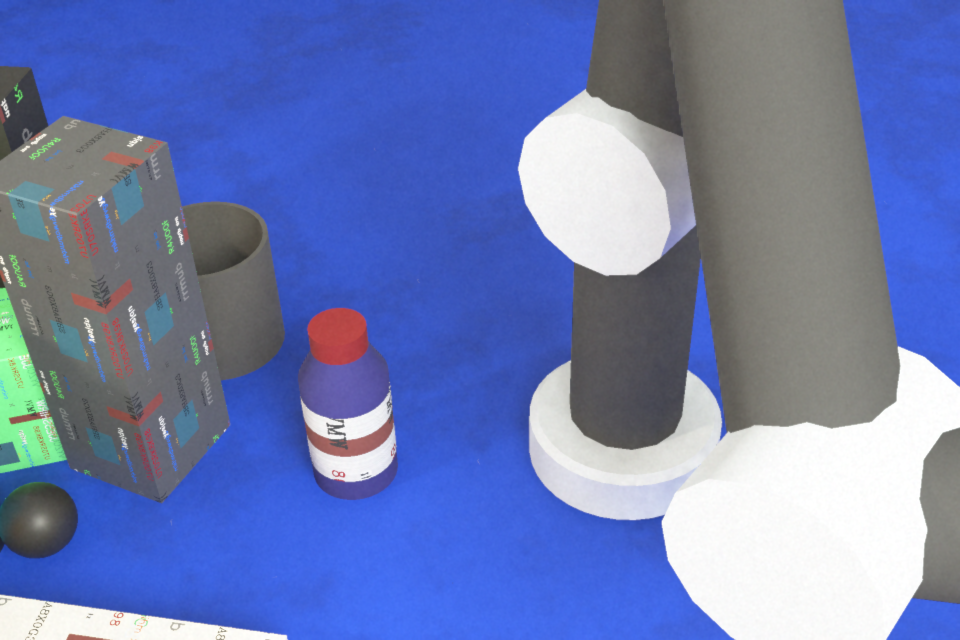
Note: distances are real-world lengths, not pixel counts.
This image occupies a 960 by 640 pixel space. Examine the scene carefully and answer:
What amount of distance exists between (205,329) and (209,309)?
0.048 meters

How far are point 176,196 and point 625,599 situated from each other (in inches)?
11.96

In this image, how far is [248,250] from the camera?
0.762 metres

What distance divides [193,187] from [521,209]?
9.79 inches

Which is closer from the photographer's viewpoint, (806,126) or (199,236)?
(806,126)

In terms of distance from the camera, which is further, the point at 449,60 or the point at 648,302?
the point at 449,60

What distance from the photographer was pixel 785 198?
0.398 m

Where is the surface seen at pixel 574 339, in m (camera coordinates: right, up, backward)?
(0.049, -0.010, -0.619)

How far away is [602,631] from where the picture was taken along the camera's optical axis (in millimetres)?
593

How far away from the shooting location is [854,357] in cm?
39.4

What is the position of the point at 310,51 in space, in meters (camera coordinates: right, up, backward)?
(-0.150, 0.238, -1.066)

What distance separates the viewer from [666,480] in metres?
0.626

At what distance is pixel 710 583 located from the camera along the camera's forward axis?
0.415 m

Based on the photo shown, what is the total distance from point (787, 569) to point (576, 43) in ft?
2.472

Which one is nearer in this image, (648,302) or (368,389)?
(648,302)

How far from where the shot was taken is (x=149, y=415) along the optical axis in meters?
0.630

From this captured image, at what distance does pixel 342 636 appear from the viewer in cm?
59.5

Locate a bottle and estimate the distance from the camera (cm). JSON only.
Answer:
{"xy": [347, 407], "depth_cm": 61.7}
